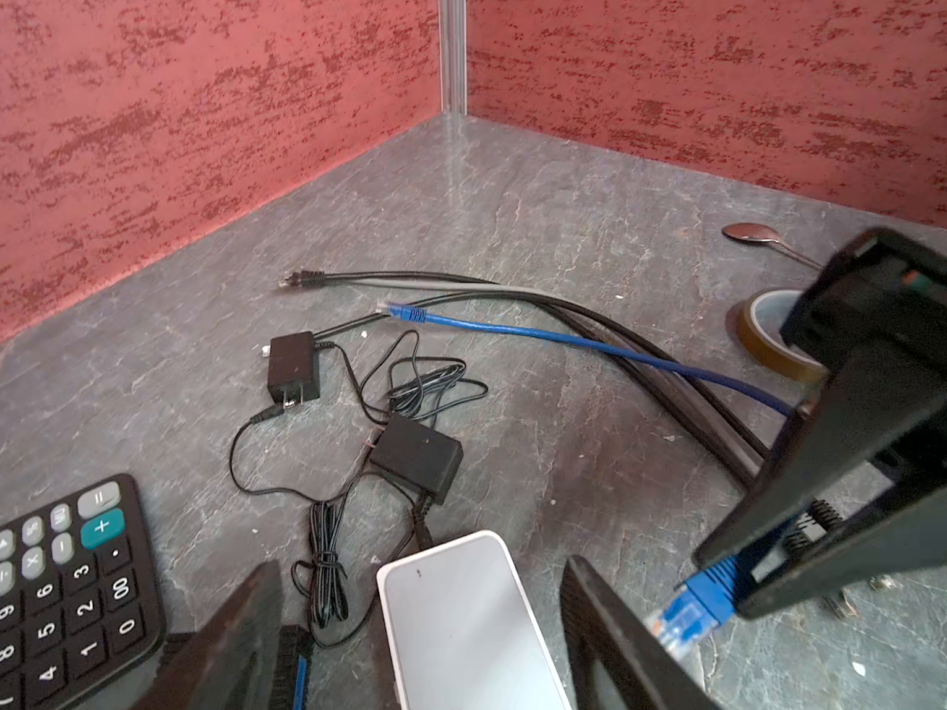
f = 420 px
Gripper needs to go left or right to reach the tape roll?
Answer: right
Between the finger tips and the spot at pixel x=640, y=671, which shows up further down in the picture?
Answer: the spot at pixel x=640, y=671
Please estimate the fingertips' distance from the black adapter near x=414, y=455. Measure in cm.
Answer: roughly 16.6 cm
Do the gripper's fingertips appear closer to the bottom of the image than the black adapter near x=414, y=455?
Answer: yes
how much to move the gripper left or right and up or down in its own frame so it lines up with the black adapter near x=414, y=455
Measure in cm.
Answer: left 0.1 cm / down 8.7 cm
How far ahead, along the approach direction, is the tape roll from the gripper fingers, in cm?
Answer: roughly 25.6 cm
